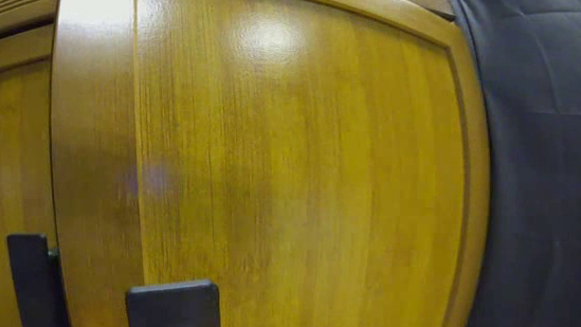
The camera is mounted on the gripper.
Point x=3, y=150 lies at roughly 18.1 cm from the camera.
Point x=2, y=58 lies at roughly 18.4 cm from the camera.
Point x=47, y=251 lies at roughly 16.2 cm from the camera.
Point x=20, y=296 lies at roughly 15.4 cm from the camera.
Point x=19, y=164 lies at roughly 18.4 cm from the camera.
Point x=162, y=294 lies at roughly 9.2 cm from the camera.
